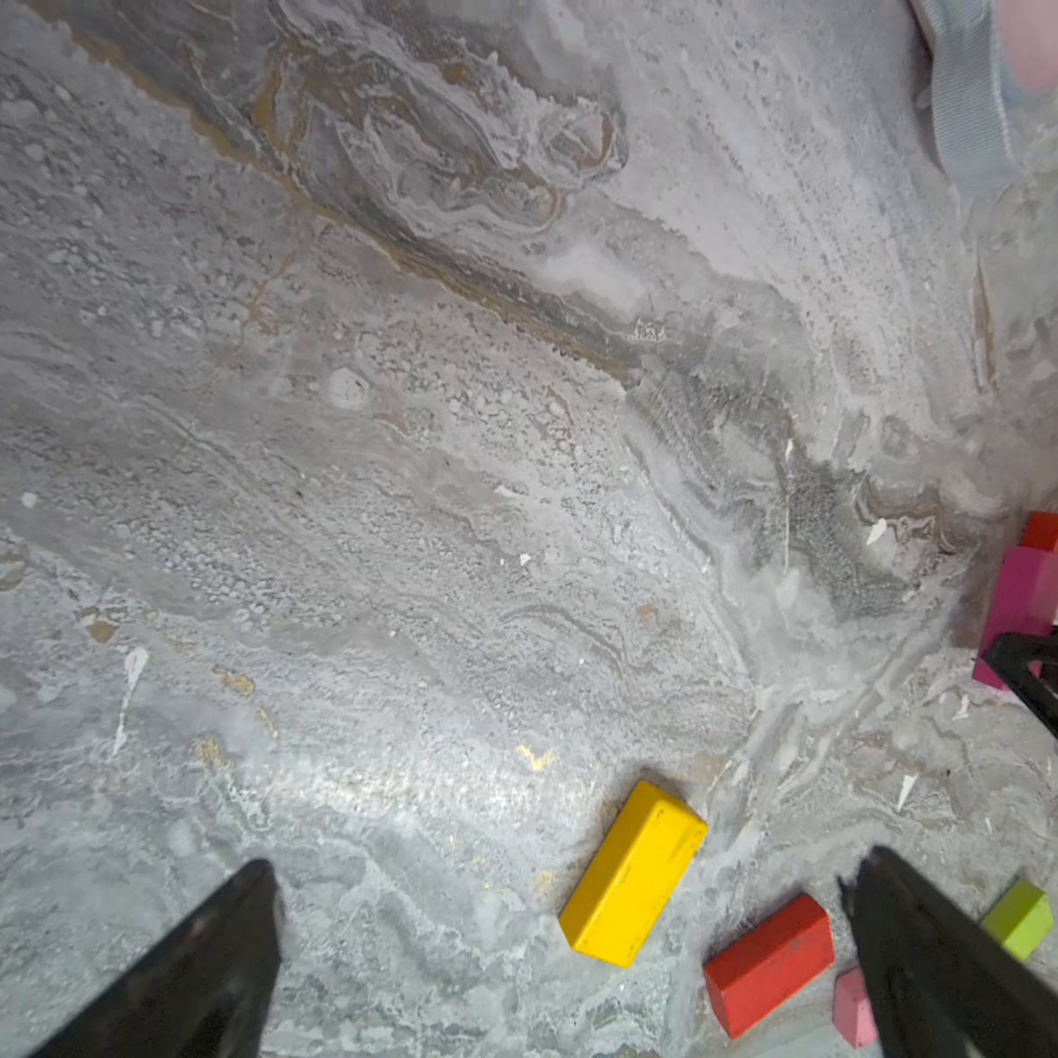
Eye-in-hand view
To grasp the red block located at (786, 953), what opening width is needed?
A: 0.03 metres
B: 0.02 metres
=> A
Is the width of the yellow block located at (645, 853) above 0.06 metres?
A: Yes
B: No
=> B
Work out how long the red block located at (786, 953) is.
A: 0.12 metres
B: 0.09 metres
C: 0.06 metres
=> C
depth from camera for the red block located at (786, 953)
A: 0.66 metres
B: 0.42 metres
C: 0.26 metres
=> C
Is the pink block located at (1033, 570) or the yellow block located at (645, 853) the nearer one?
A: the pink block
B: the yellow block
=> B
